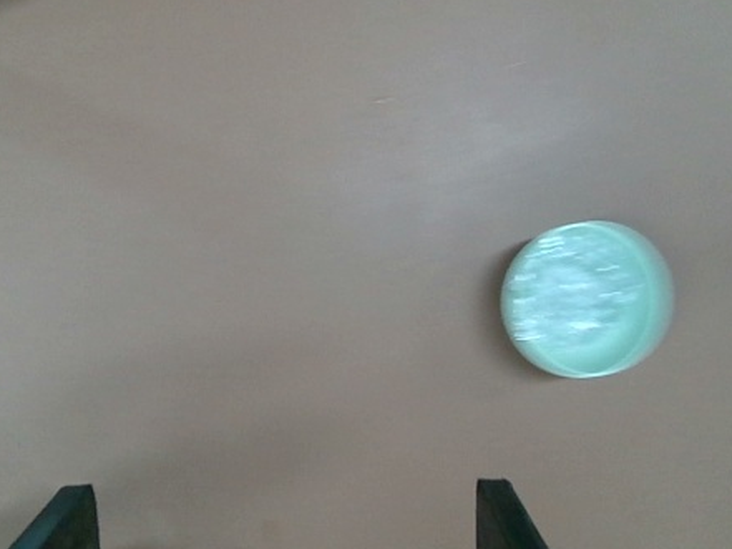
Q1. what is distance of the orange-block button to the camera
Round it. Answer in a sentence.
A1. I don't see any orange-block button in this image.

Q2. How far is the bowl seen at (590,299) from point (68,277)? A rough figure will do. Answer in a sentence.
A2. It's about 481 mm.

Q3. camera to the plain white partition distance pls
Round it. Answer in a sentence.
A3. I don't see a plain white partition.

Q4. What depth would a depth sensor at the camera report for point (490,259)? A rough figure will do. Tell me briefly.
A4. About 611 mm.

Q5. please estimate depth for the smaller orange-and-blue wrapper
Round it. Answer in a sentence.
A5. This photo doesn't show any smaller orange-and-blue wrapper.

